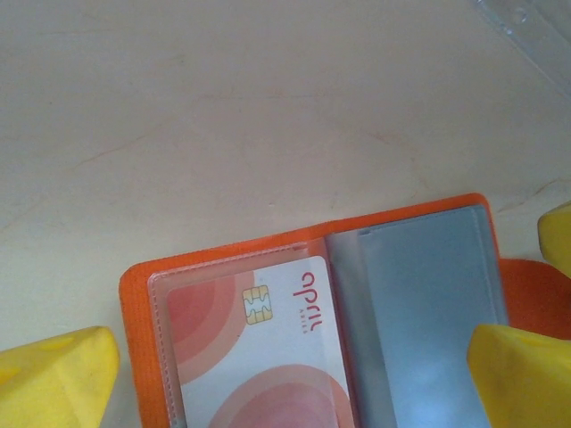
<question>Give the depth of pixel (103, 313) relative to the camera.
a) 0.122 m
b) 0.076 m</question>
<answer>a</answer>
<question>Report the depth value at pixel (91, 94).
a) 0.076 m
b) 0.126 m</question>
<answer>b</answer>
<question>Report the point-to-point distance between pixel (543, 198) and pixel (196, 308).
a) 0.228 m
b) 0.155 m</question>
<answer>b</answer>
<question>I need to know if pixel (423, 232) is closer than 0.17 m to the camera.
a) Yes
b) No</question>
<answer>a</answer>
<question>Pixel (245, 160) is how far from the camera?
a) 0.044 m
b) 0.025 m
c) 0.077 m
d) 0.134 m</question>
<answer>d</answer>
<question>Compare pixel (196, 308) with pixel (543, 198): which one is closer to the camera?
a) pixel (196, 308)
b) pixel (543, 198)</question>
<answer>a</answer>
